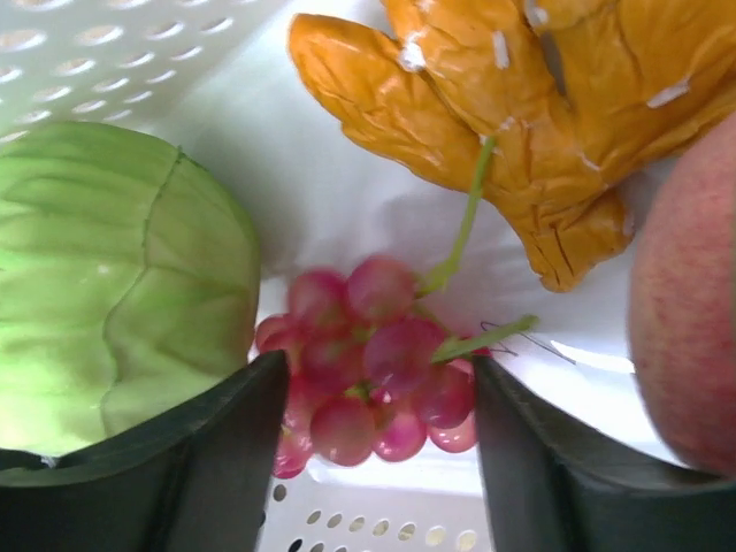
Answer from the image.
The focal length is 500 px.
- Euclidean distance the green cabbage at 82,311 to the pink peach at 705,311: 12 centimetres
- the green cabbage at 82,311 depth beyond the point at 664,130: 2 centimetres
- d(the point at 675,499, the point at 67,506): 6 centimetres
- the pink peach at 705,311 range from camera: 6 centimetres
